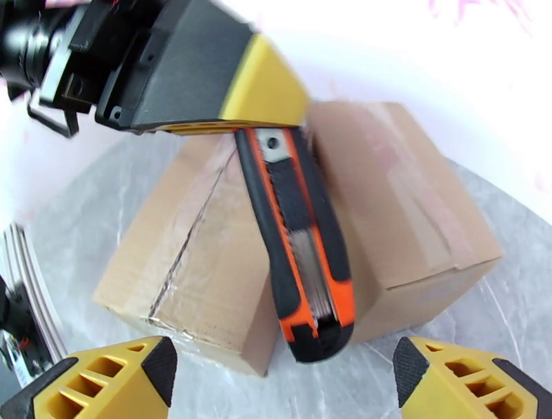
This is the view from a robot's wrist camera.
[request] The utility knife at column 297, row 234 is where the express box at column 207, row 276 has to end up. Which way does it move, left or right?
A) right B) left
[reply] A
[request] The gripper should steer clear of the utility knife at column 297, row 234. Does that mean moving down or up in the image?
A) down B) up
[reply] A
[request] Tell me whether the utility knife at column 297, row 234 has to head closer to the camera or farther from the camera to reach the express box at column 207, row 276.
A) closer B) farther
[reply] B
